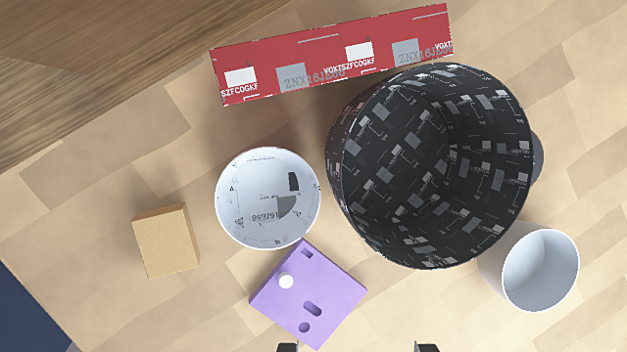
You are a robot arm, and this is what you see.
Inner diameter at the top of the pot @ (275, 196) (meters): 0.102
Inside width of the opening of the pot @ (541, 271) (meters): 0.102
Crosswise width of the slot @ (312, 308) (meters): 0.011
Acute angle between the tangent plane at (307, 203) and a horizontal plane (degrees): 72
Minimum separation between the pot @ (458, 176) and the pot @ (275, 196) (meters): 0.011
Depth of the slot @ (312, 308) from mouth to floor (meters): 0.009
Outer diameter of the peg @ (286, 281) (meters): 0.016
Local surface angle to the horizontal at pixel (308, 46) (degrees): 0
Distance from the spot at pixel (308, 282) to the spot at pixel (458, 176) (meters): 0.213
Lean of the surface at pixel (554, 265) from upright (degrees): 6
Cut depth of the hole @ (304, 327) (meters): 0.006
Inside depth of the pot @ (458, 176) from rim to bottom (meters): 0.123
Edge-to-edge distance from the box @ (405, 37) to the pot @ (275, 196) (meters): 0.045
